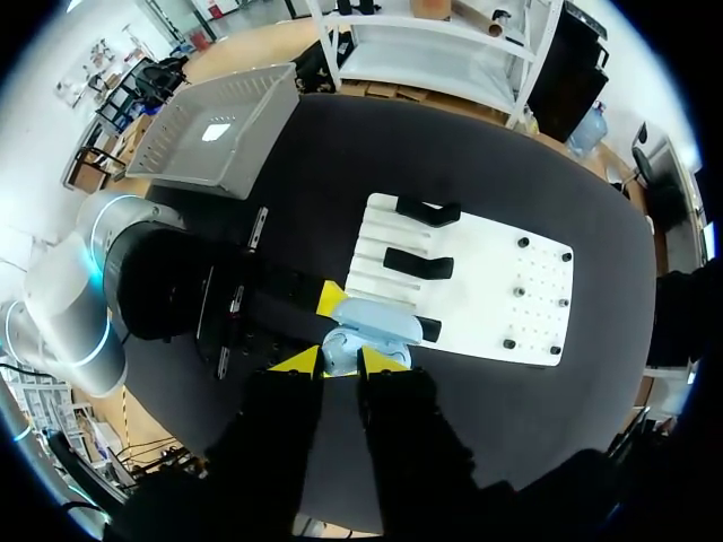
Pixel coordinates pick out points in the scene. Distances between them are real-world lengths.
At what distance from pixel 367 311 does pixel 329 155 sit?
257 mm

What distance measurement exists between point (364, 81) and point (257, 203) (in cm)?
144.7

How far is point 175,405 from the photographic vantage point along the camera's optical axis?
0.265 m

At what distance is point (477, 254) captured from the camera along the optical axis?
242 mm

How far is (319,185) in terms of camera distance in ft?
0.973

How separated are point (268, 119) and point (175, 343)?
365 millimetres

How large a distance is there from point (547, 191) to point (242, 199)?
445 millimetres

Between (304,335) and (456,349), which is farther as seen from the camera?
(304,335)

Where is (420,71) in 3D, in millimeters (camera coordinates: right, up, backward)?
(447, 1174, -1059)

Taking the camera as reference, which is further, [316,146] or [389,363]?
[316,146]

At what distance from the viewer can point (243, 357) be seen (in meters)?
0.263

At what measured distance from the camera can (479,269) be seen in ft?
0.783

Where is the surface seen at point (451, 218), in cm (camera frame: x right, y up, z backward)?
(10.4, 4.5, -22.3)

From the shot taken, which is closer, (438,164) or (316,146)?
(438,164)

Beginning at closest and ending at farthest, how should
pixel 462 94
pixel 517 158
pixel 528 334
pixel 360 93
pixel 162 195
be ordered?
pixel 528 334, pixel 517 158, pixel 162 195, pixel 462 94, pixel 360 93

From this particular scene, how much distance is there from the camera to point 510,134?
0.270 metres

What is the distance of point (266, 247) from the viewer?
29.0 centimetres

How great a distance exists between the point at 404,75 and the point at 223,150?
130.3 cm

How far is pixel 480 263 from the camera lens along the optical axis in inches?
9.43

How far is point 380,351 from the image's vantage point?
126 millimetres

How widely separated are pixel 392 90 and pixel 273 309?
4.859 ft

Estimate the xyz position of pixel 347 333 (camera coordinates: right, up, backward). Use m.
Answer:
(0.000, -0.038, -0.126)

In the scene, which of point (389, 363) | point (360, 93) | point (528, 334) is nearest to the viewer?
point (389, 363)
